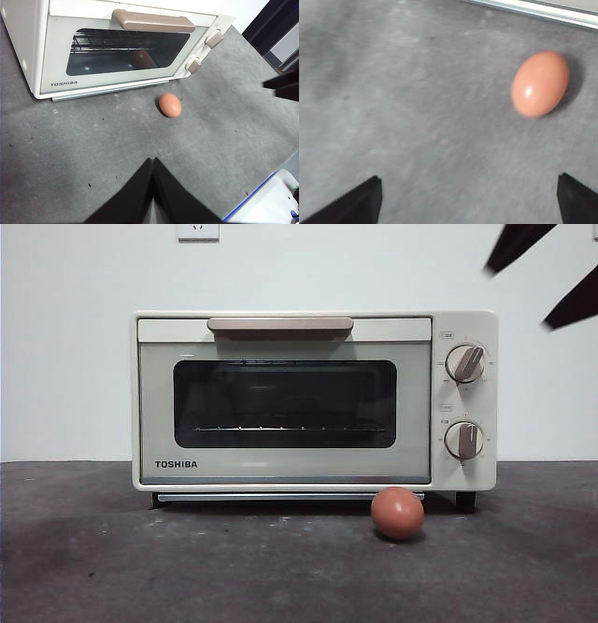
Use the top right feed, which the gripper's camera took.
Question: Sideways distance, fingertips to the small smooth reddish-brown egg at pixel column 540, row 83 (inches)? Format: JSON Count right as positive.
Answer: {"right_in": 2}

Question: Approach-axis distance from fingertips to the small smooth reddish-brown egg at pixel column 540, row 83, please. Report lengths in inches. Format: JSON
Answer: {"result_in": 6}

